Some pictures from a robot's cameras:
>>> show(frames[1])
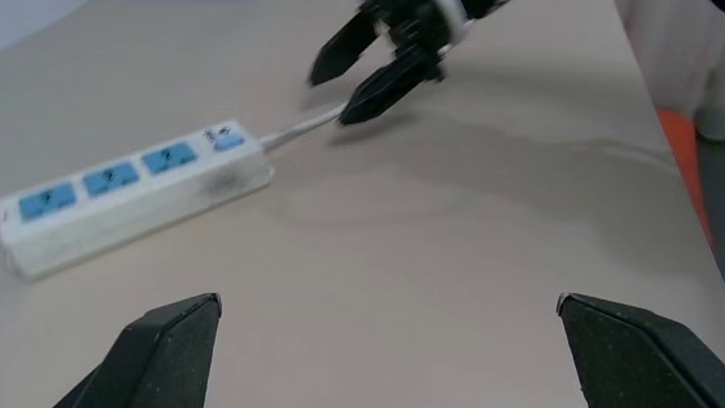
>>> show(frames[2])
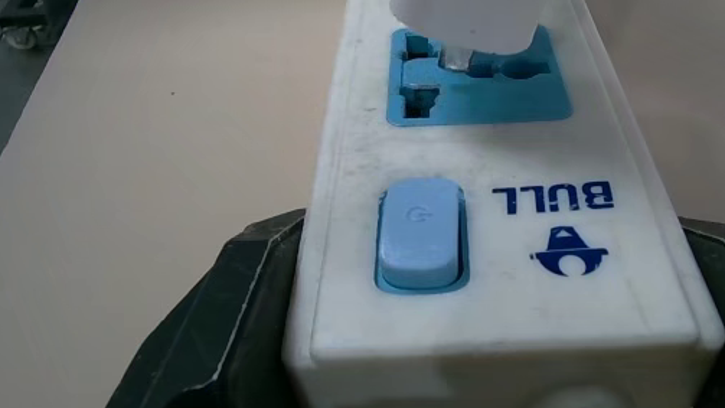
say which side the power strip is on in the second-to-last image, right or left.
left
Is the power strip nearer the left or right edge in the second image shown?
right
